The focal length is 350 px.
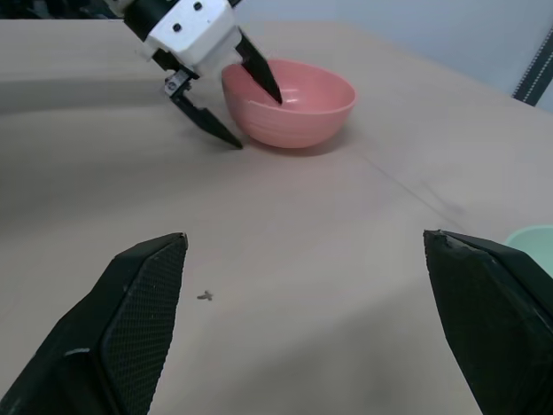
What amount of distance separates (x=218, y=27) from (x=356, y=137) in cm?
20.5

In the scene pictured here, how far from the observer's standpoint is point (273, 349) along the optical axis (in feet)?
0.606

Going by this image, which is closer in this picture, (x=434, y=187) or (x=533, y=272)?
(x=533, y=272)

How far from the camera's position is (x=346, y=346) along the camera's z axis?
191mm

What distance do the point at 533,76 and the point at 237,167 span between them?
865mm

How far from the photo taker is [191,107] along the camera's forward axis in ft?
0.995

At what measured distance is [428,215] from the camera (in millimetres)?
305

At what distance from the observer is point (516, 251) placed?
0.246ft

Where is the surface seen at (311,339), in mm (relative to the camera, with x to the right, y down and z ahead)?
(19, 73, 193)

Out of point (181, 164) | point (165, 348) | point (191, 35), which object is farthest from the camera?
point (181, 164)

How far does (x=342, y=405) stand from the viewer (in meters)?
0.167

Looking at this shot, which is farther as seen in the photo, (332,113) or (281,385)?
(332,113)

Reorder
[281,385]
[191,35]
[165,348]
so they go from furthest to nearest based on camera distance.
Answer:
[191,35], [281,385], [165,348]

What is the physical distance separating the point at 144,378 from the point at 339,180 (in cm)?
27.3

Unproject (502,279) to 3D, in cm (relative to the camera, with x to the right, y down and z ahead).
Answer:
(4.4, 1.4, 6.8)

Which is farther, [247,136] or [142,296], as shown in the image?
[247,136]

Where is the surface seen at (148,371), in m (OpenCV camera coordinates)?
(-0.027, 0.034, 0.073)

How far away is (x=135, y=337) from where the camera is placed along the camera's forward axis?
0.219 ft

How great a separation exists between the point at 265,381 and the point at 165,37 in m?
0.221

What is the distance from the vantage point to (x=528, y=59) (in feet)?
2.703

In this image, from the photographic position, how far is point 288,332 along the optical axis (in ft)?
0.639

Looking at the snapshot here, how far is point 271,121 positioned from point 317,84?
0.114 m

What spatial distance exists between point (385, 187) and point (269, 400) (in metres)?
0.222
